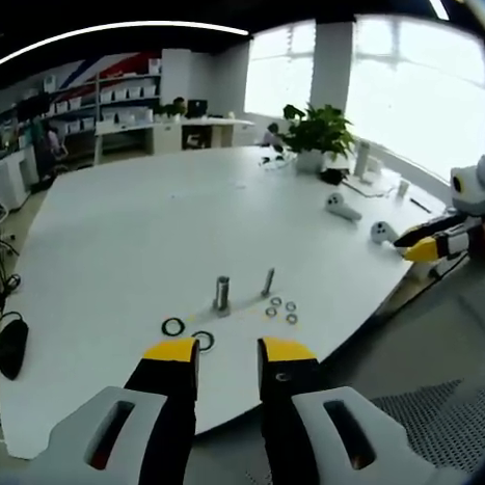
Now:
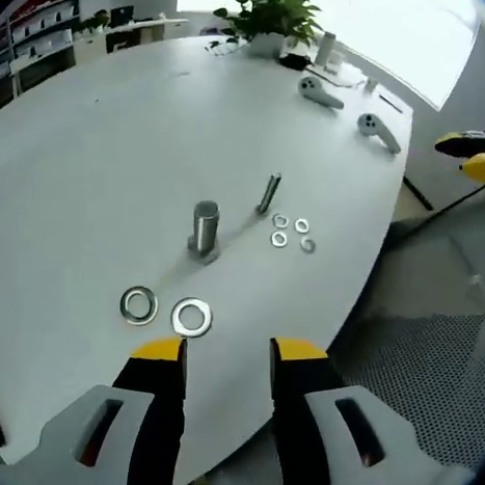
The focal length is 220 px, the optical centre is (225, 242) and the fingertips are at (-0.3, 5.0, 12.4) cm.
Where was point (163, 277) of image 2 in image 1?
[191, 317]
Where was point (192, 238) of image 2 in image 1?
[215, 300]
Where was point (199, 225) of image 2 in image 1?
[218, 288]
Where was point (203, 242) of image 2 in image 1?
[220, 302]
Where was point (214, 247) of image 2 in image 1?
[227, 307]
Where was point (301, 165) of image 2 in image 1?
[306, 267]
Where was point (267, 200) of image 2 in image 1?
[267, 287]
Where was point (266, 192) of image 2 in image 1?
[266, 282]
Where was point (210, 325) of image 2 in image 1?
[216, 346]
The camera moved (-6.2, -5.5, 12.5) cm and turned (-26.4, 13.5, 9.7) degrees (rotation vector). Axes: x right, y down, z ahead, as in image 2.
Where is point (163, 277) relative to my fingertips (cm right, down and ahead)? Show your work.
Same point in image 1: (191, 317)
Lens distortion: too large to triangulate
Depth ≈ 19.9 cm
Right of the camera ≈ -5.9 cm
Down from the camera ≈ 3.4 cm
From the fingertips = (right, down, depth) − fingertips = (-5.9, 3.4, 19.9) − (-0.3, 5.0, 12.4) = (-5.6, -1.6, 7.5) cm
Between the fingers? no
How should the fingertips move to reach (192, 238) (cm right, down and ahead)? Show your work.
Same point in image 1: (215, 300)
Lens distortion: too large to triangulate
Depth ≈ 20.7 cm
Right of the camera = (x − centre x) × depth / focal length = (192 − 225) × 20.7 / 220 = -3.1 cm
Down from the camera = (y − centre y) × depth / focal length = (238 − 242) × 20.7 / 220 = -0.4 cm
From the fingertips = (right, down, depth) − fingertips = (-3.1, -0.4, 20.7) − (-0.3, 5.0, 12.4) = (-2.8, -5.4, 8.3) cm
Between the fingers? no
